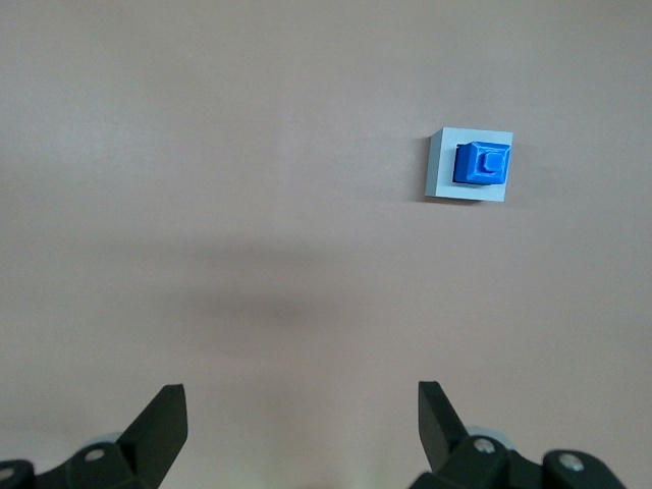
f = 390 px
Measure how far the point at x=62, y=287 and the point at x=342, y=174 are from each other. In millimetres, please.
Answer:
It's about 501 millimetres.
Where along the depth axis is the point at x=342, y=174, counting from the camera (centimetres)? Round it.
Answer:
Its depth is about 60 centimetres.
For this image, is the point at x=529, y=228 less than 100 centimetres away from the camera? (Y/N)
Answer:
Y
